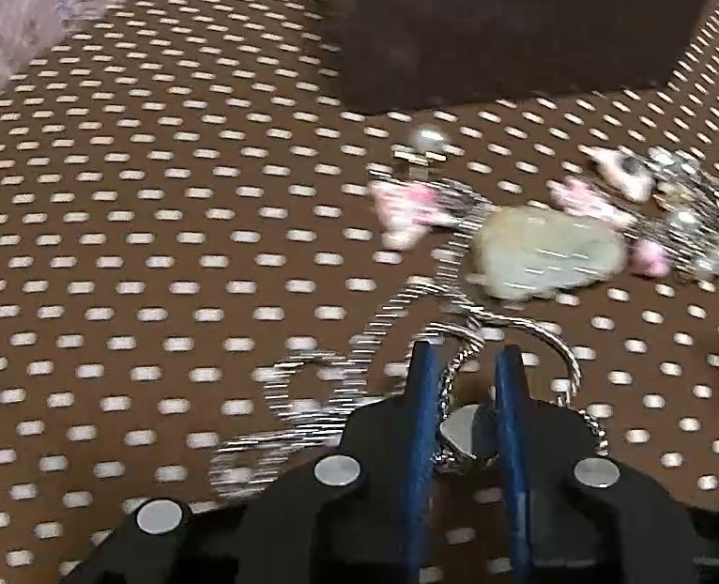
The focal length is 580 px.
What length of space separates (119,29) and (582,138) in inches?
7.96

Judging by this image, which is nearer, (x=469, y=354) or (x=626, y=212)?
(x=469, y=354)

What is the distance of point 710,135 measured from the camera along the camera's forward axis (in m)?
0.20

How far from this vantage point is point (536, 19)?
6.63 inches

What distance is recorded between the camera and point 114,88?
0.20 m

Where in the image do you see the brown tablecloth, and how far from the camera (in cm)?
(90, 345), 14.4 cm

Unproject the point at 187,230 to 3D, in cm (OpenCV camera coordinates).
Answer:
(-5.1, -1.7, 16.5)

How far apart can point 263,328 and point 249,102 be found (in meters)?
0.09

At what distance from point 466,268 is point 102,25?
199 mm

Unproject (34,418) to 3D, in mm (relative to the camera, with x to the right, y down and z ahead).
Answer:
(-86, 35, 132)

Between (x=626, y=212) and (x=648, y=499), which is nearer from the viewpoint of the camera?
(x=648, y=499)

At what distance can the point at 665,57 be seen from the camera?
0.19 meters

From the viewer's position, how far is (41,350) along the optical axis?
0.14 m

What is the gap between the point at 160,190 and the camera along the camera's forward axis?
0.570 ft

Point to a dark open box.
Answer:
(522, 25)

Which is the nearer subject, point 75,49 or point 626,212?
point 626,212

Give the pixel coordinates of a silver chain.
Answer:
(315, 401)

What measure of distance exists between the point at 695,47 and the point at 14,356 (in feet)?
1.02

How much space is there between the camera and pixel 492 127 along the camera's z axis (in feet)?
0.63

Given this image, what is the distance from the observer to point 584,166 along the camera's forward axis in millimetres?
182

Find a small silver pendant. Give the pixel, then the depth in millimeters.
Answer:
(466, 434), 118 millimeters
